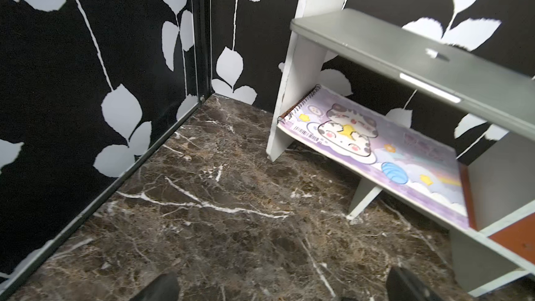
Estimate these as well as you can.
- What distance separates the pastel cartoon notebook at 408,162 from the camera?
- ~0.322m
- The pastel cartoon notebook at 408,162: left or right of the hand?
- Right
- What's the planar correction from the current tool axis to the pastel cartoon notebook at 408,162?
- Right by 0.205m / down by 0.056m
